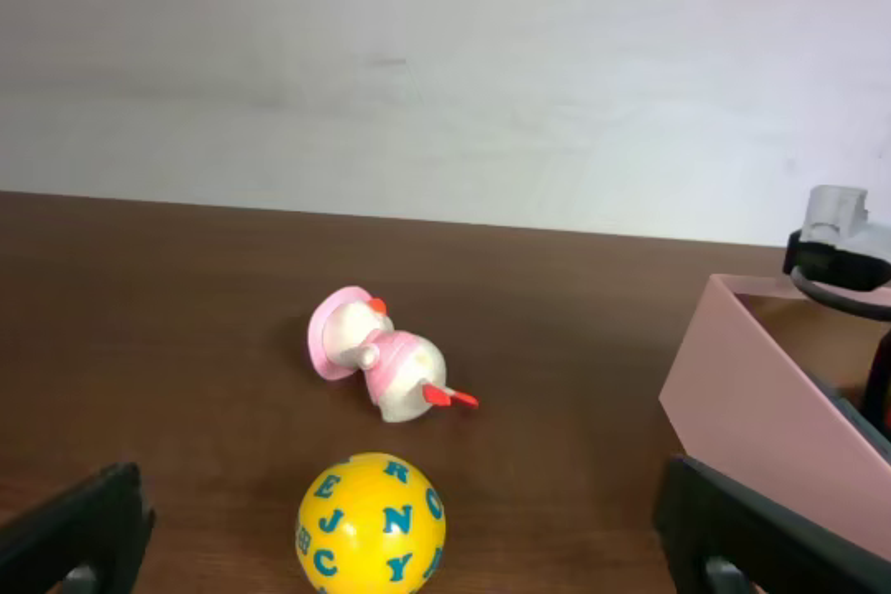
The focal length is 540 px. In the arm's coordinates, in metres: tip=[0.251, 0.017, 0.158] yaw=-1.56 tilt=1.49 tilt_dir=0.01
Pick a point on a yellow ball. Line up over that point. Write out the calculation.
Yellow ball: pixel (370, 522)
Where the gripper would land: below the picture
Error right in the picture: about -0.007 m
Error up in the picture: about 0.078 m
Picture right, in the arm's axes = (cos(yaw), sin(yaw)) = (cos(-1.56), sin(-1.56)) = (0.011, -1.000)
Picture up, in the arm's axes = (-sin(yaw), cos(yaw)) = (1.000, 0.011)
Move = error right * picture right + error up * picture up = -0.007 * (0.011, -1.000) + 0.078 * (1.000, 0.011) = (0.078, 0.008) m
New position = tip + move = (0.251, 0.017) + (0.078, 0.008) = (0.329, 0.025) m
Distance to move = sqrt(0.078^2 + 0.008^2) = 0.078 m
Already lined up (within 0.02 m)? 0.078 >= 0.02, so no
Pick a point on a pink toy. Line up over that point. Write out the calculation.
Pink toy: pixel (357, 340)
Where the gripper would land: below the picture
Error right in the picture: about -0.025 m
Error up in the picture: about 0.221 m
Picture right, in the arm's axes = (cos(yaw), sin(yaw)) = (cos(-1.56), sin(-1.56)) = (0.011, -1.000)
Picture up, in the arm's axes = (-sin(yaw), cos(yaw)) = (1.000, 0.011)
Move = error right * picture right + error up * picture up = -0.025 * (0.011, -1.000) + 0.221 * (1.000, 0.011) = (0.221, 0.027) m
New position = tip + move = (0.251, 0.017) + (0.221, 0.027) = (0.472, 0.044) m
Distance to move = sqrt(0.221^2 + 0.027^2) = 0.223 m
Already lined up (within 0.02 m)? 0.223 >= 0.02, so no
